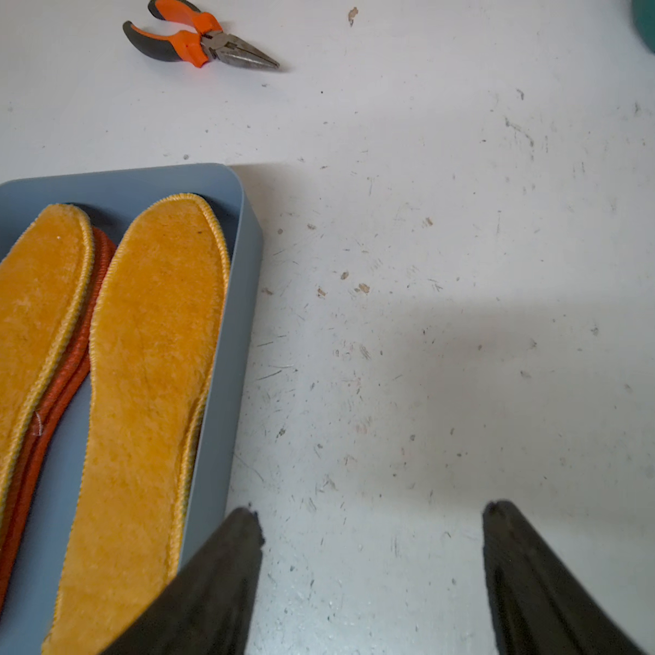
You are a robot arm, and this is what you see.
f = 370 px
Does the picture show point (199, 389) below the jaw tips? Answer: No.
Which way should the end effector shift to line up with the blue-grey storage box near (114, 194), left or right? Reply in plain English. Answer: With respect to the fingers, the blue-grey storage box near (114, 194) is located on the left.
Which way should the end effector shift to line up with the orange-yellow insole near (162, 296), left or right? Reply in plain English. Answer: With respect to the fingers, the orange-yellow insole near (162, 296) is located on the left.
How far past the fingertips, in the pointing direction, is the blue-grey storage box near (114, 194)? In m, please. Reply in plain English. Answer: The fingertips would draw even with the blue-grey storage box near (114, 194) after a forward move of 0.181 m.
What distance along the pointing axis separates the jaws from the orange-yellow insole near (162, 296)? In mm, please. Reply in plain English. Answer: Depth-wise, along the approach, the orange-yellow insole near (162, 296) lies in front of the fingers by 121 mm.
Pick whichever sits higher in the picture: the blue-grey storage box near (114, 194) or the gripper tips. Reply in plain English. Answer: In the picture, the blue-grey storage box near (114, 194) appears higher than the gripper tips.
